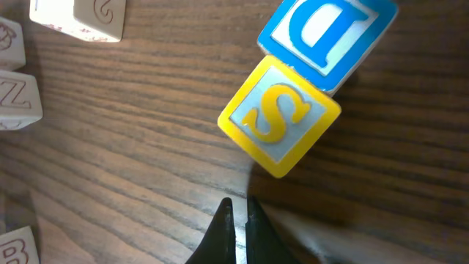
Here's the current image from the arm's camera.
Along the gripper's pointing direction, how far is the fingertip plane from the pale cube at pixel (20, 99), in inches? Estimated 2.7in.
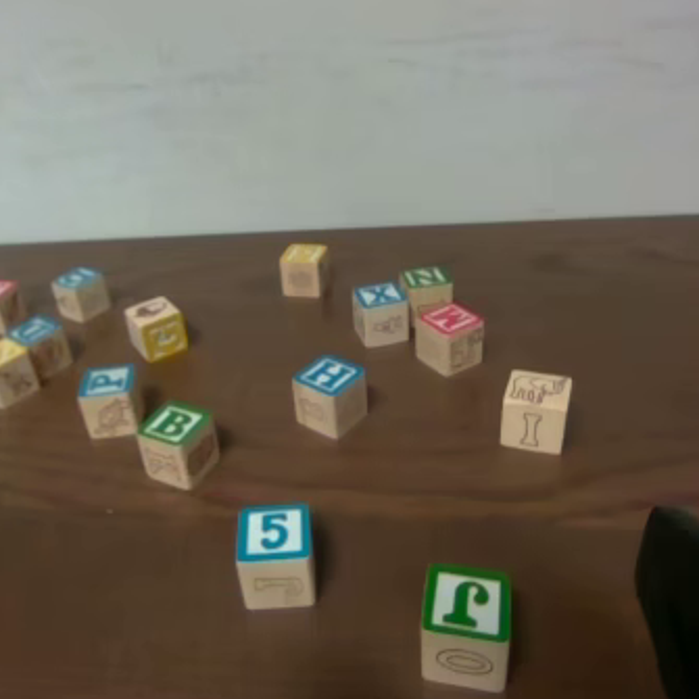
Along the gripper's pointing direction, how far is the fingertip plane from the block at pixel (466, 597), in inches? Estimated 4.4in.
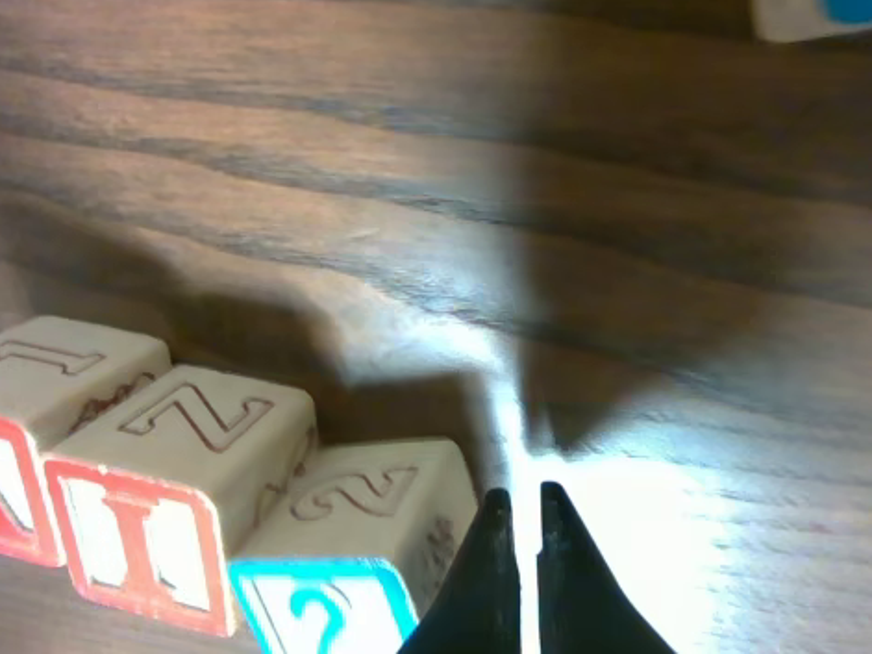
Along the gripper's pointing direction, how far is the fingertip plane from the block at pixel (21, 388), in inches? Estimated 0.4in.
